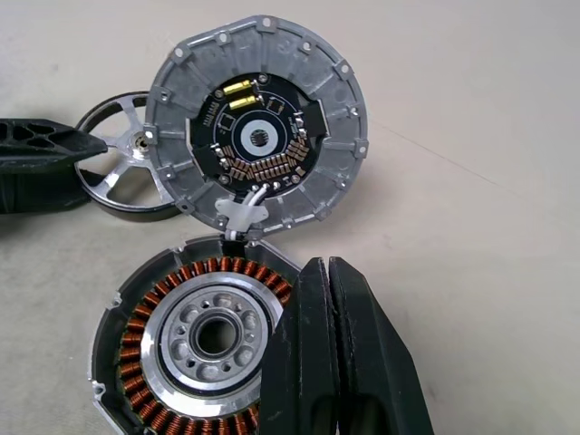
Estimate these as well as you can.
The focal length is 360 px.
farther item, the motor housing seen at (195, 341) vs the spot at pixel (116, 264): The spot at pixel (116, 264)
the lid seen at (259, 128) depth value: 14 centimetres
straight-line distance the lid seen at (259, 128) to the motor housing seen at (195, 341): 8 centimetres
shallower of the spot at pixel (172, 353) and the spot at pixel (314, 280): The spot at pixel (314, 280)
